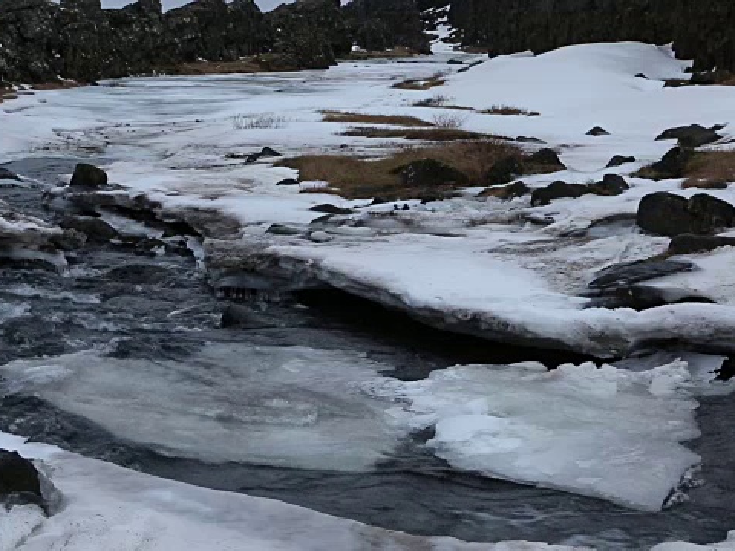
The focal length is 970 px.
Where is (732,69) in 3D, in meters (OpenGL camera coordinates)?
(13.16, 7.42, -34.93)

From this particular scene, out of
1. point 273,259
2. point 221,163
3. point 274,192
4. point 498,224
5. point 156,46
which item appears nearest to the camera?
point 273,259

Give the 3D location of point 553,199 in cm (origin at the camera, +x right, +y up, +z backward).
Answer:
(299, 122, -1559)

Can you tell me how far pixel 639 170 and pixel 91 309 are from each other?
10604 mm

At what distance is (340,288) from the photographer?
11.3 m

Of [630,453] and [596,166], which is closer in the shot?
[630,453]

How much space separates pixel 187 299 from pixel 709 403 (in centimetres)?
659

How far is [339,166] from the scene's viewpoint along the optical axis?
19986 mm

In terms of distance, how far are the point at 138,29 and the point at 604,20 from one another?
31.1m

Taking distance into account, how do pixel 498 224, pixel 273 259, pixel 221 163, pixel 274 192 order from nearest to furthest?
pixel 273 259, pixel 498 224, pixel 274 192, pixel 221 163

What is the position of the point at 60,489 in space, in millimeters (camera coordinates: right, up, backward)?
(-1964, -1367, -6217)

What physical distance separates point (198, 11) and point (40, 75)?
2291 cm

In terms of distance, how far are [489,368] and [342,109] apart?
26782 millimetres

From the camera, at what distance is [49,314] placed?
1129 cm

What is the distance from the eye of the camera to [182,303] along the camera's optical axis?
39.5 feet

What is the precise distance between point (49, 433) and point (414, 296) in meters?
3.99

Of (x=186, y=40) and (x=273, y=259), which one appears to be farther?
(x=186, y=40)

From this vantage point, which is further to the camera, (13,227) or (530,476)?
(13,227)

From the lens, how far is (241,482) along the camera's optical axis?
6.96 metres

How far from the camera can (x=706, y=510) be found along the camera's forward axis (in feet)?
21.1

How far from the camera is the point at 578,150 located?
22.4m

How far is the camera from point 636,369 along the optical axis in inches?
348

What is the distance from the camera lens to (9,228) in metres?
13.8
